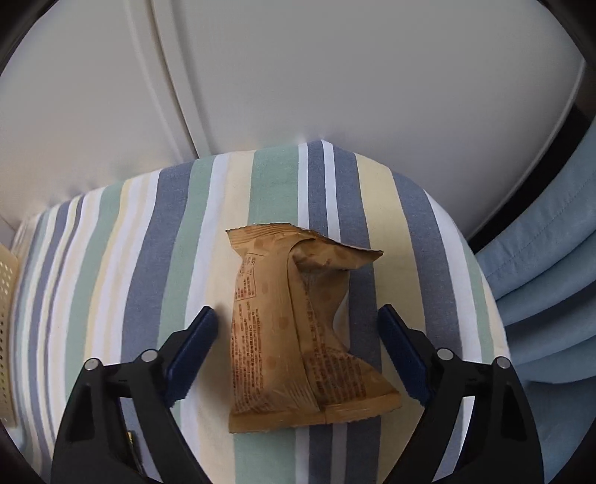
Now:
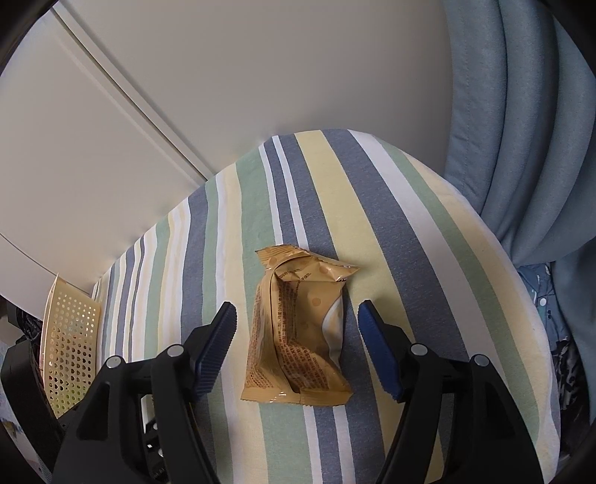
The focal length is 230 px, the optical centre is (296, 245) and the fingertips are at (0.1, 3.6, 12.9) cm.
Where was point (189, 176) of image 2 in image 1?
[176, 144]
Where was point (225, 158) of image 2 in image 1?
[240, 141]
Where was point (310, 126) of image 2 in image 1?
[369, 154]
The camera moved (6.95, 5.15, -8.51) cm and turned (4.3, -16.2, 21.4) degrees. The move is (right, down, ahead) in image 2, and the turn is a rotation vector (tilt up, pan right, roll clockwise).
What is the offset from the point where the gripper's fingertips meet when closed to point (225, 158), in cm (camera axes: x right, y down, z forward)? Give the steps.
Match in image 1: (240, 141)
Lens distortion: small
Corrected for the turn = (240, 141) rotated by (-4.3, 16.2, -21.4) degrees = (277, 179)
Disparity in x = 277 - 225 = 52 px
Pixels from centre = 277 - 296 = -19 px
Depth = (focal length * move right - pixels from centre * move ahead) / disparity = (230 * 6.95 - (-19) * (-8.51)) / 52 = (1598.5 - 161.69) / 52 = 1436.81 / 52 = 27.6 cm
Right of the camera: about -9.5 cm
Down from the camera: about -11.4 cm
From the fingertips = (right, down, depth) - fingertips = (-9.5, -11.4, 27.6) - (0.1, 3.6, 12.9) = (-9.6, -15.0, 14.7) cm
Between the fingers? no
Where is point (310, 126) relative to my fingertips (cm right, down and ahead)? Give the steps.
Match in image 1: (369, 154)
Lens distortion: large, but it mostly cancels out here
Corrected for the turn = (369, 154) rotated by (-4.3, 16.2, -21.4) degrees = (403, 130)
Disparity in x = 403 - 310 = 93 px
Pixels from centre = 403 - 296 = 107 px
Depth = (focal length * move right - pixels from centre * move ahead) / disparity = (230 * 6.95 - 107 * (-8.51)) / 93 = (1598.5 - (-910.57)) / 93 = 2509.07 / 93 = 27.0 cm
Right of the camera: about 1.7 cm
Down from the camera: about -15.4 cm
From the fingertips = (right, down, depth) - fingertips = (1.7, -15.4, 27.0) - (0.1, 3.6, 12.9) = (1.6, -19.0, 14.1) cm
Between the fingers? no
